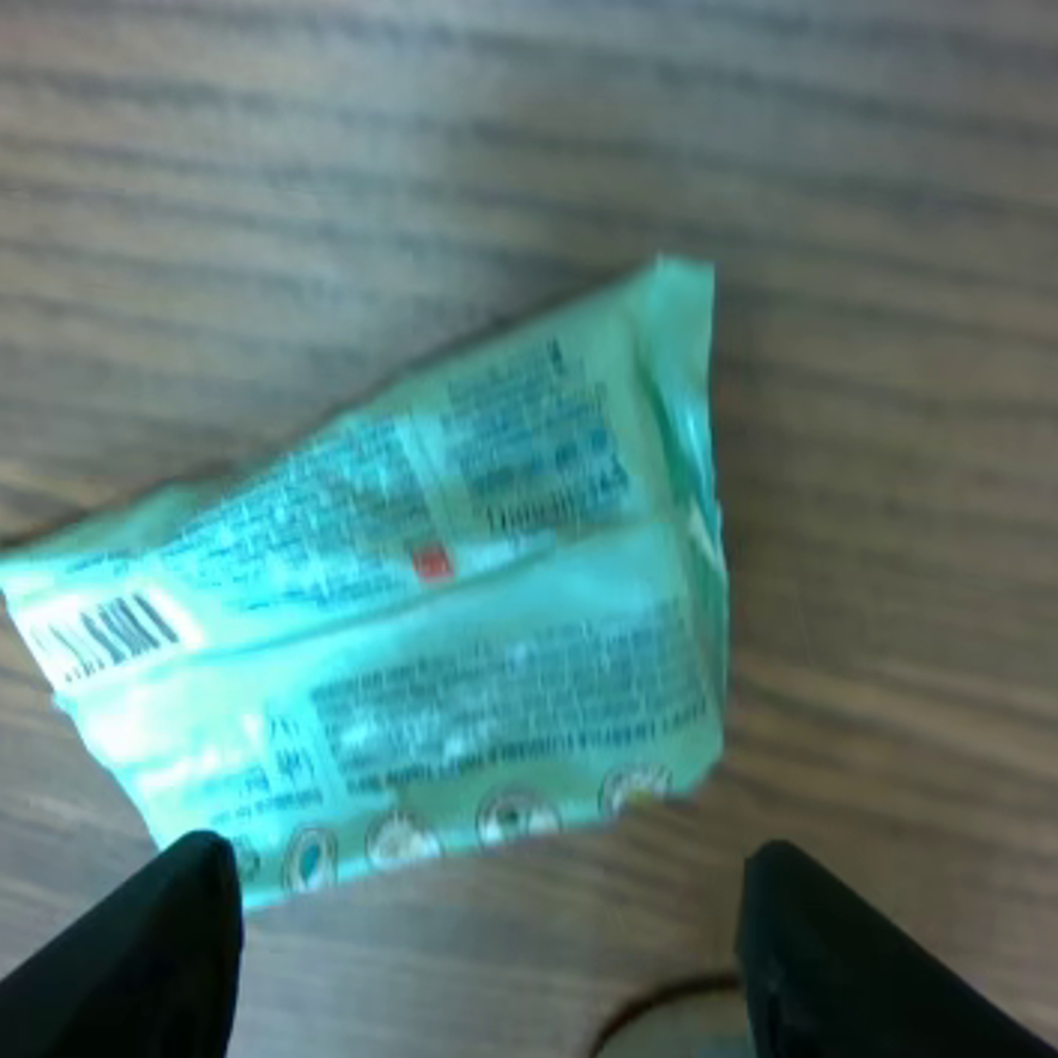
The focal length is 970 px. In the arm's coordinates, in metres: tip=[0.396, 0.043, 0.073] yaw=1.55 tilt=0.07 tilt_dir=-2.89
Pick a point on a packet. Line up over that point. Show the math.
Packet: pixel (378, 644)
Where the gripper would land: (507, 636)
Gap right in the picture ~ -0.019 m
Gap up in the picture ~ -0.001 m
Picture right, in the arm's axes = (cos(yaw), sin(yaw)) = (cos(1.55), sin(1.55)) = (0.021, 1.000)
Picture up, in the arm's axes = (-sin(yaw), cos(yaw)) = (-1.000, 0.021)
Move = gap right * picture right + gap up * picture up = -0.019 * (0.021, 1.000) + (-0.001) * (-1.000, 0.021) = (0.001, -0.019) m
Goal = tip + move = (0.396, 0.043) + (0.001, -0.019) = (0.397, 0.024) m
Distance to move = sqrt(0.001**2 + (-0.019)**2) = 0.019 m
Lined up before moving (within 0.02 m)? 0.019 < 0.02, so yes
